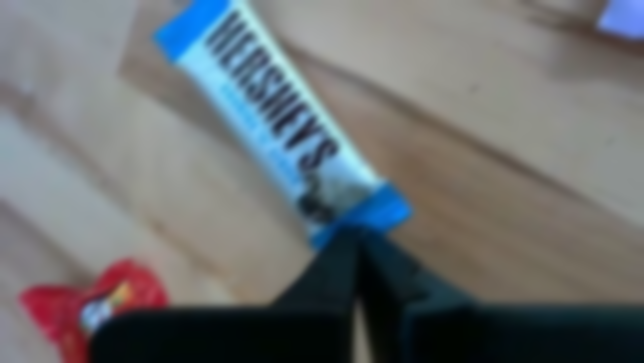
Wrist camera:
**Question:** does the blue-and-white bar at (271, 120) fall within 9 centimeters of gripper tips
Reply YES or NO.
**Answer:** YES

